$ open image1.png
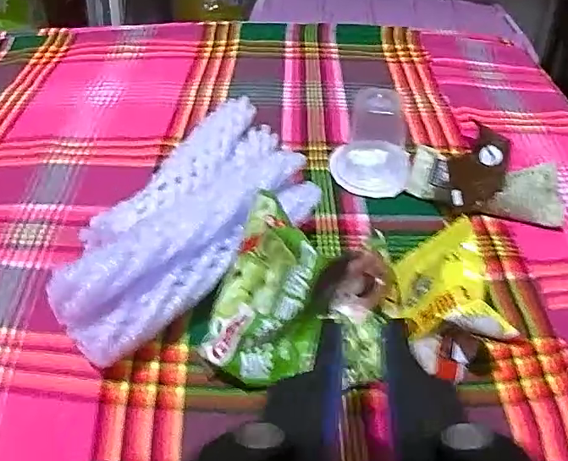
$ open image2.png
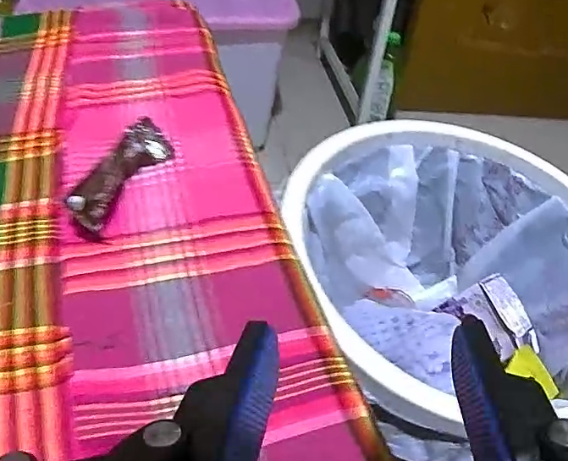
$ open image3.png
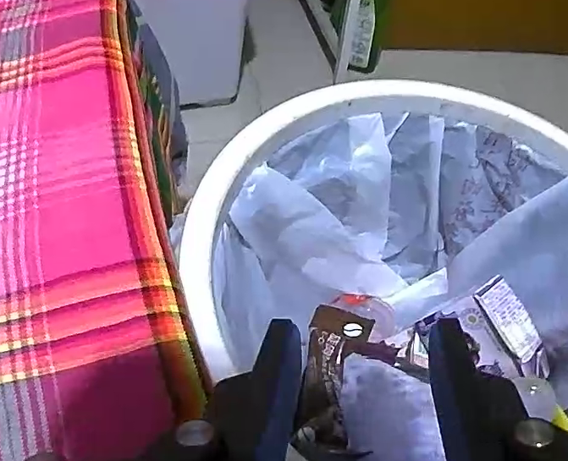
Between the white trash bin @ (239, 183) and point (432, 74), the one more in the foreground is the white trash bin @ (239, 183).
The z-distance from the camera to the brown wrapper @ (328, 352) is 19.9 cm.
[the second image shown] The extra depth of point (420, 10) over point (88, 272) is 85.1 cm.
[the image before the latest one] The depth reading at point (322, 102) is 127.5 cm.
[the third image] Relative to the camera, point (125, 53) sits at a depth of 24.4 cm.
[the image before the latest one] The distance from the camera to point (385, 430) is 23.2 cm.
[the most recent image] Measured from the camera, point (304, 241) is 28.6 cm away.
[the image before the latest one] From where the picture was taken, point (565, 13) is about 111.1 cm away.
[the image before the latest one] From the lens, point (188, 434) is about 8.3 cm away.
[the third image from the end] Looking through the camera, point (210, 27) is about 40.4 cm away.
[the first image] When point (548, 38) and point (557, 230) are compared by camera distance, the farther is point (548, 38).
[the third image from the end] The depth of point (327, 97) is 32.5 cm.
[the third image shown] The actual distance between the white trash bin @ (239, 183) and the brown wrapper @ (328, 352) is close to 8.2 cm.
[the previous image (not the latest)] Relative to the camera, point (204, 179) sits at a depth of 26.0 cm.
